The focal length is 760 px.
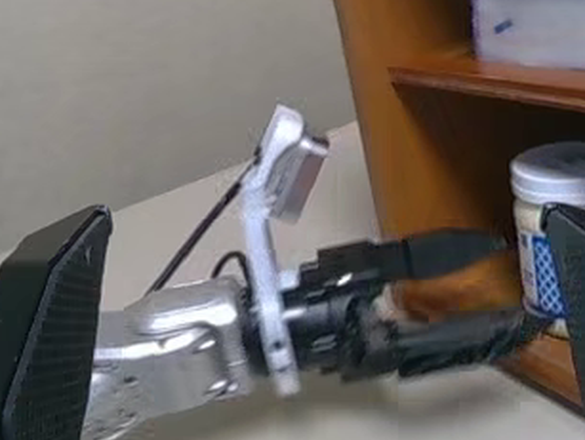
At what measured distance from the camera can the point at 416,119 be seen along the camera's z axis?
0.407 metres

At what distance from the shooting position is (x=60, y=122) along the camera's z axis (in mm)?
868

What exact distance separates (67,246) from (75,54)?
32.16 inches

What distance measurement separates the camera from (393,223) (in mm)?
420

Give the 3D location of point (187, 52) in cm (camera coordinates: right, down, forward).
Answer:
(-12.7, -20.3, 89.6)

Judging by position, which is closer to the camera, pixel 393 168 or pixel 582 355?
pixel 582 355

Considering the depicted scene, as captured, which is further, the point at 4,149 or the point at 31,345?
the point at 4,149

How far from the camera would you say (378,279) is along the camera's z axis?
0.345 meters

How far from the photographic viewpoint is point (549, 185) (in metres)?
0.341

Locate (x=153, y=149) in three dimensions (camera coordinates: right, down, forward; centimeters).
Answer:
(-17.1, -8.7, 91.6)

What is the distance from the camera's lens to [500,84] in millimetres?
334

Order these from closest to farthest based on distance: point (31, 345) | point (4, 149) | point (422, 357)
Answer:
point (31, 345), point (422, 357), point (4, 149)

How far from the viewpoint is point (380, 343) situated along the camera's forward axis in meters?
0.332

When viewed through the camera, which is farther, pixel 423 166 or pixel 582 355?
pixel 423 166

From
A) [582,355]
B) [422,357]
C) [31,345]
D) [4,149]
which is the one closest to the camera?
[31,345]

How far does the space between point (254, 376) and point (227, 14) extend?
0.645m

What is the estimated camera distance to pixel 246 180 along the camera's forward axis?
1.074 feet

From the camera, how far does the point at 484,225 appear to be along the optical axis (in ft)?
1.469

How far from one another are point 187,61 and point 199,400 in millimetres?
628

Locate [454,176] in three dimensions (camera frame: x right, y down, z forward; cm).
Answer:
(9.2, -2.5, 42.8)

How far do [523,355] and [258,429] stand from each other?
0.139 m

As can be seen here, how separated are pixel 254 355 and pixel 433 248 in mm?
97

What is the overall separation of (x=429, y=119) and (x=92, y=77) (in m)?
0.562
